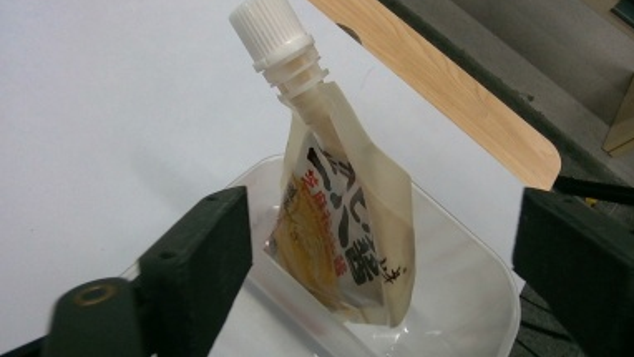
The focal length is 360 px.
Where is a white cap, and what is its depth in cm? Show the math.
Location: (274, 37)
Edges: (243, 42), (294, 15)
Span in the image = √((294 - 243)² + (42 - 15)²) = 58 px
True span ≈ 1.6 cm
Depth = focal length · true span / span in the image = 360 · 1.6 / 58 = 9.9 cm
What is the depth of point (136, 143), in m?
0.235
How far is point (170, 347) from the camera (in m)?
0.066
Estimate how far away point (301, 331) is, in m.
0.216
